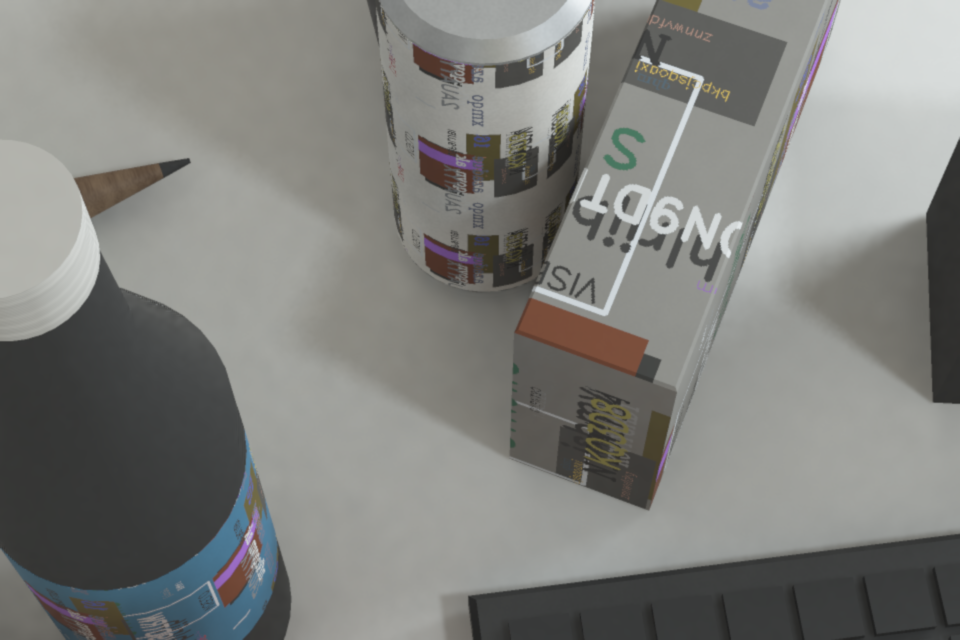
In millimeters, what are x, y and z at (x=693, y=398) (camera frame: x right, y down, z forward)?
(61, 22, 571)

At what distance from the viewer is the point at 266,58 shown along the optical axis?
61.7 centimetres

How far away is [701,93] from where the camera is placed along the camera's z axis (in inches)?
20.04

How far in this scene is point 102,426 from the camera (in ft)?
1.26

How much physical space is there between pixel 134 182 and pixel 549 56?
0.546 feet

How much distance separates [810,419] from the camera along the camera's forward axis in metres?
0.57

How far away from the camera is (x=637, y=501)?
1.816 ft

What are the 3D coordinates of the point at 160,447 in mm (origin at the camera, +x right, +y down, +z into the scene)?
(-63, 25, 397)

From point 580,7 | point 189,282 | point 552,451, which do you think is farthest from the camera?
point 189,282

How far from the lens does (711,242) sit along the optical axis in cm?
49.2

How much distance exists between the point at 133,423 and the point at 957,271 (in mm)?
254

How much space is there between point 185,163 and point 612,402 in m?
0.17

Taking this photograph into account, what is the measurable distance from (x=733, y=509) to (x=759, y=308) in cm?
6.2

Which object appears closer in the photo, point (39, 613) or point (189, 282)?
point (39, 613)

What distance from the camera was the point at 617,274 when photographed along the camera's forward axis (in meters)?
0.49

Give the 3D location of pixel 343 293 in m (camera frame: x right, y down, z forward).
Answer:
(-0.040, -0.008, 0.585)

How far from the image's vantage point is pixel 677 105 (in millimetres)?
508

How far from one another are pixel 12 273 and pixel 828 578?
276 millimetres

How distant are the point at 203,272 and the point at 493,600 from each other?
134mm

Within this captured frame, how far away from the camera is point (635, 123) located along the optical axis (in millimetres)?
506

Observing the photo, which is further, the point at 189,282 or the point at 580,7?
the point at 189,282

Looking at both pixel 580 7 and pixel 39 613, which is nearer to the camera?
pixel 580 7

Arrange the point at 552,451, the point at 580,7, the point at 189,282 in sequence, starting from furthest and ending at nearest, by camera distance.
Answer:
the point at 189,282, the point at 552,451, the point at 580,7
